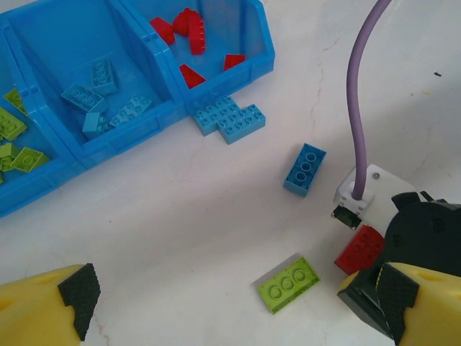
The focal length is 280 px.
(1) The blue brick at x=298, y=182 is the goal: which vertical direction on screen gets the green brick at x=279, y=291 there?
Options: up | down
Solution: up
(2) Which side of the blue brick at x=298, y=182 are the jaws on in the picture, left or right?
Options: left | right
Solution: left
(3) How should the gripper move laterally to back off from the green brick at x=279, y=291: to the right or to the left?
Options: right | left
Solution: left
